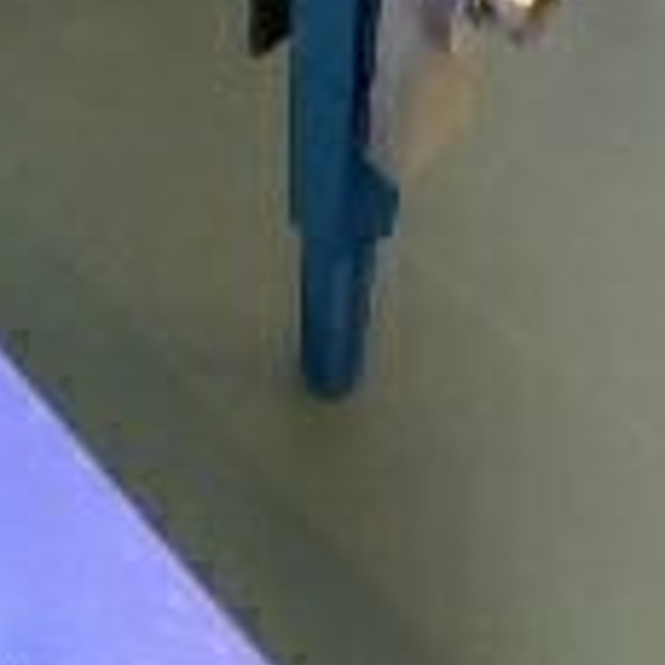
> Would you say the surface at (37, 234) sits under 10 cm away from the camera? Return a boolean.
false
